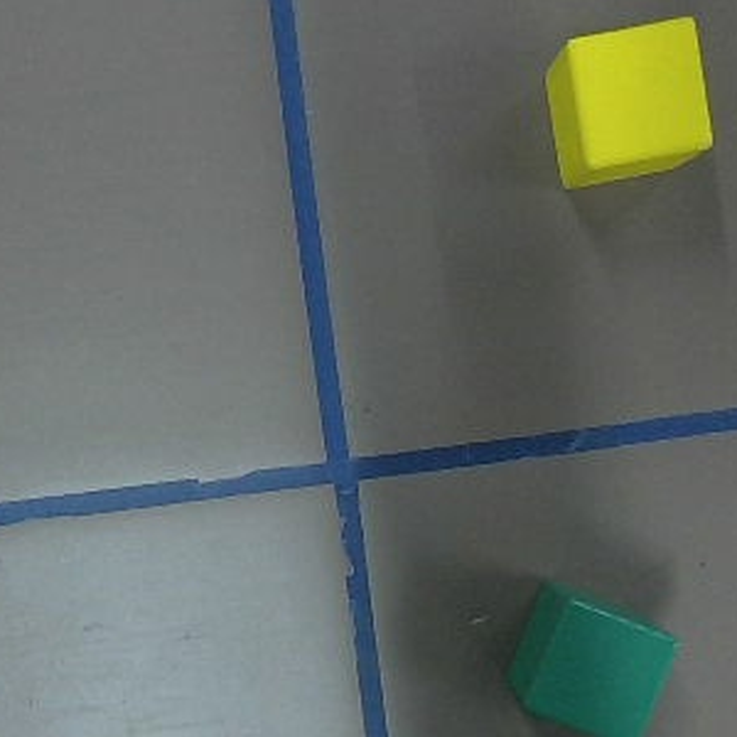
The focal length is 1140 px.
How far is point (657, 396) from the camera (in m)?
0.495
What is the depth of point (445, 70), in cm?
47.8
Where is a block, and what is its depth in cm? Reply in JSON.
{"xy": [627, 87], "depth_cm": 43.2}
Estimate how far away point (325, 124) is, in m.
0.480
